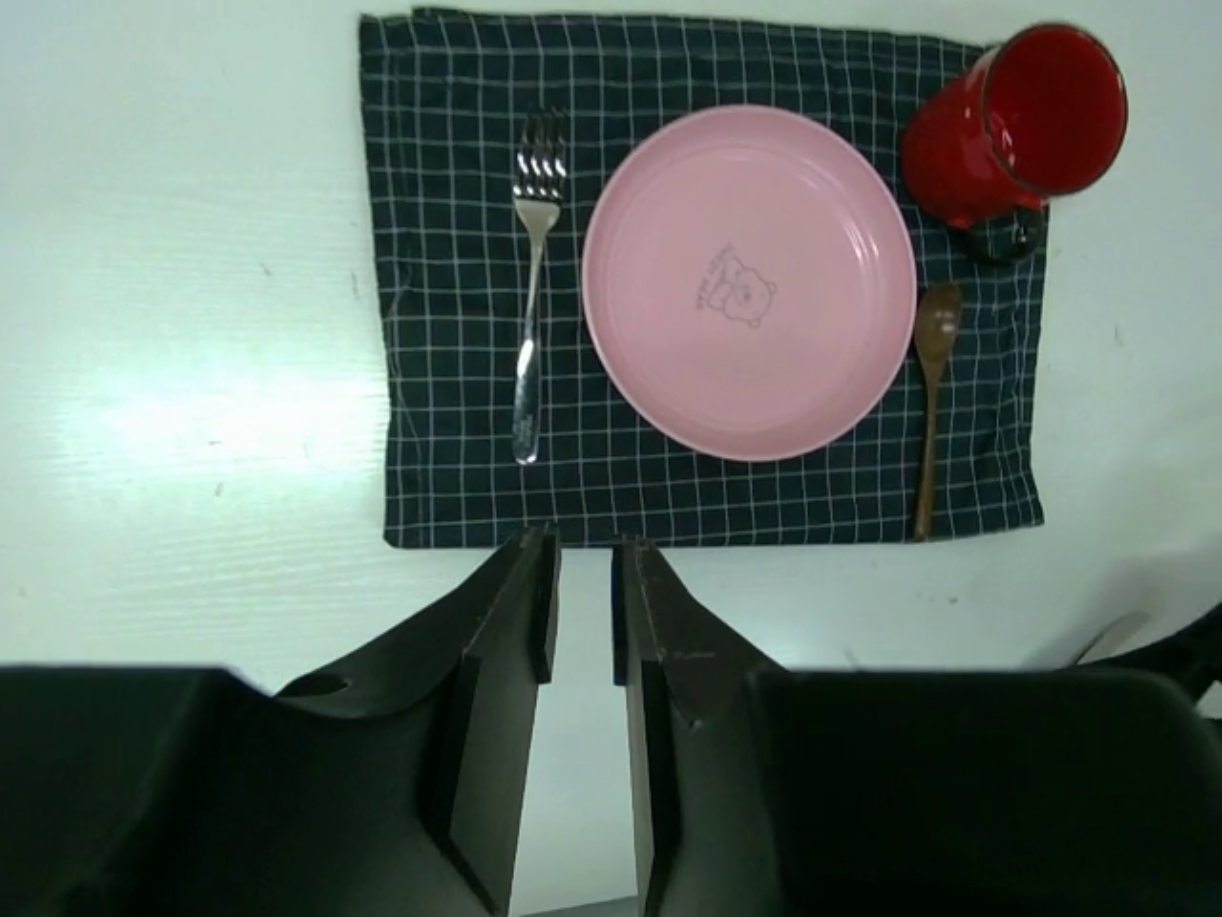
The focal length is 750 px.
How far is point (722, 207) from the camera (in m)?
0.438
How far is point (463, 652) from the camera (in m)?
0.089
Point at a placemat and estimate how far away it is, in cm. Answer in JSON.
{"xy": [451, 81], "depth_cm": 40.7}
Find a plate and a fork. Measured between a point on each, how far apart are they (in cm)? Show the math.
Plate: pixel (749, 272), depth ≈ 44.5 cm
Fork: pixel (541, 151), depth ≈ 41.9 cm
Gap in the image plane ≈ 13.6 cm
Depth gap = 44.5 - 41.9 = 2.6 cm
Distance = sqrt(gap in the image plane^2 + depth gap^2) = sqrt(13.6^2 + 2.6^2) = 13.8 cm
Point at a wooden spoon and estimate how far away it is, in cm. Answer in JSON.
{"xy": [940, 310], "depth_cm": 45.7}
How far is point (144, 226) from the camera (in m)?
0.384
